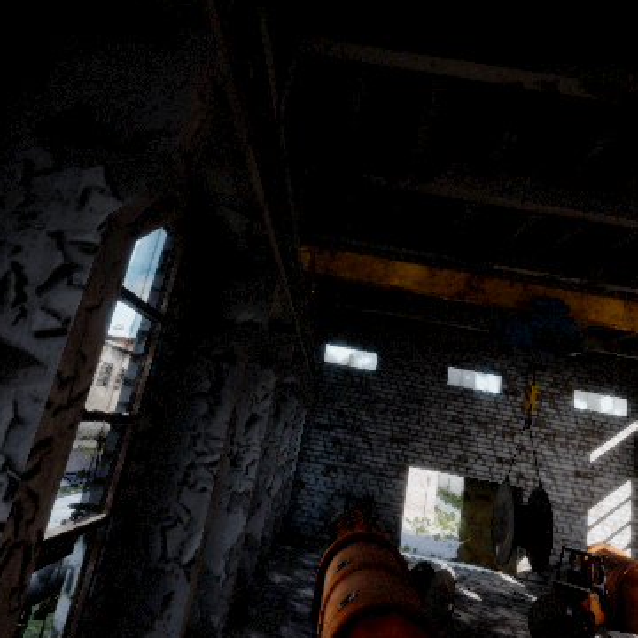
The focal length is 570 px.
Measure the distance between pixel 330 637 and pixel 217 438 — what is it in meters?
5.12

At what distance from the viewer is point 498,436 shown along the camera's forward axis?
29.0 m

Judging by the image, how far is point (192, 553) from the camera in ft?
22.1

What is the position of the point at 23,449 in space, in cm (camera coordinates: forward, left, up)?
(244, 119, -50)

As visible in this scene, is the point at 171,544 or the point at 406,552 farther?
the point at 406,552

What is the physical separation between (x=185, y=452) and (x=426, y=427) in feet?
77.2

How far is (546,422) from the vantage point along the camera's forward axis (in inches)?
1146

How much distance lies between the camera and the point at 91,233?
2601 millimetres

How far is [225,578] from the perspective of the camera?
1087 cm

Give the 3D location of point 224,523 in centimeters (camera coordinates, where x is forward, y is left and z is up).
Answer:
(1103, 170, -358)

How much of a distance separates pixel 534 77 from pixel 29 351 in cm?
795

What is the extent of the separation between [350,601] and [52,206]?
1026cm

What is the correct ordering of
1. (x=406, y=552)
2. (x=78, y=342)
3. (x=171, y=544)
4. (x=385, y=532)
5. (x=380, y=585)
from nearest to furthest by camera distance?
1. (x=78, y=342)
2. (x=171, y=544)
3. (x=380, y=585)
4. (x=385, y=532)
5. (x=406, y=552)

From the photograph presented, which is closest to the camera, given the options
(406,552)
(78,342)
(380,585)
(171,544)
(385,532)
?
(78,342)

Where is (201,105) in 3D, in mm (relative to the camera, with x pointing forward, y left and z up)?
(2906, 628, 1153)

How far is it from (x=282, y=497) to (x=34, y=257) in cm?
2272

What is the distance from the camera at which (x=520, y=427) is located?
95.4 feet

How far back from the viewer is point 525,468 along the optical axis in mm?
28736

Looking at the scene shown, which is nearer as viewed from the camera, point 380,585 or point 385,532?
point 380,585

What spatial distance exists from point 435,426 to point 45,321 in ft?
91.8

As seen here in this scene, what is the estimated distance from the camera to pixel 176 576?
6712 mm

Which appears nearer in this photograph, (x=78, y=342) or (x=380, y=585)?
(x=78, y=342)

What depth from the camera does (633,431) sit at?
95.0 ft
